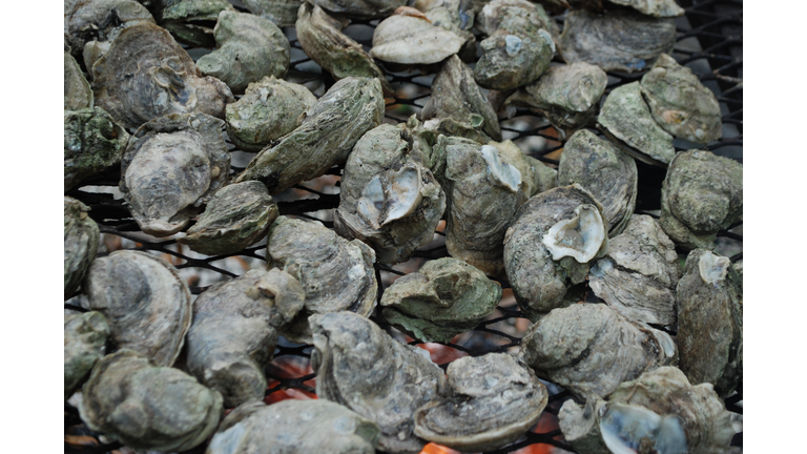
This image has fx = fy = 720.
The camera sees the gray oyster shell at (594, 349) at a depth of 418 millimetres.
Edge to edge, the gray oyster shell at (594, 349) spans 53 millimetres.
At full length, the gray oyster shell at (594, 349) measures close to 90 millimetres.
